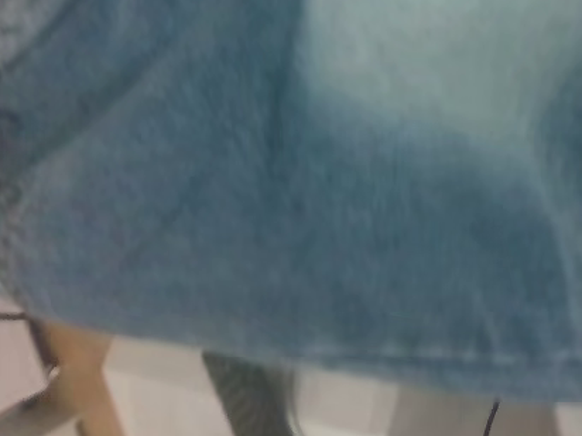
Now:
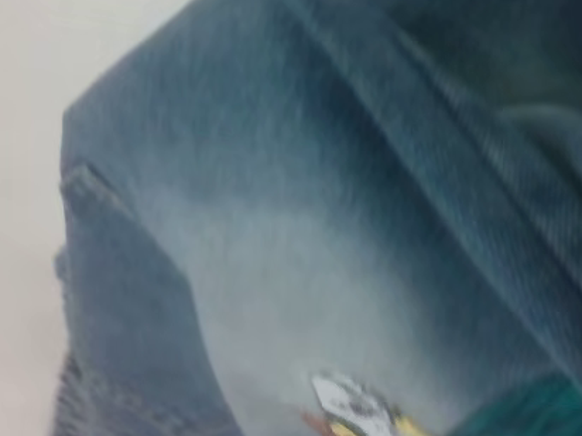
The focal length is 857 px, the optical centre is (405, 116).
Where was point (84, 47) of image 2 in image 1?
out of view
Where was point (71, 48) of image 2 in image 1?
out of view
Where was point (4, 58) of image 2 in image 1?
out of view
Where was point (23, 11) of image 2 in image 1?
out of view
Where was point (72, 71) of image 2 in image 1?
out of view
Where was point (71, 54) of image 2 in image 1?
out of view
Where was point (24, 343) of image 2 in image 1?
out of view
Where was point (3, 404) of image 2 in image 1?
out of view
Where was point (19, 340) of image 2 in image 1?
out of view
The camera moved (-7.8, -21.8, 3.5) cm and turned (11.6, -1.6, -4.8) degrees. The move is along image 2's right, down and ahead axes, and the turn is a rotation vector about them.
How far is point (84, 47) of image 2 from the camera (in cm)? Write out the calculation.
In image 1: out of view, so can't triangulate
Depth ≈ 51.6 cm
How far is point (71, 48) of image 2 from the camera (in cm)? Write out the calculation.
In image 1: out of view, so can't triangulate
Depth ≈ 52.8 cm
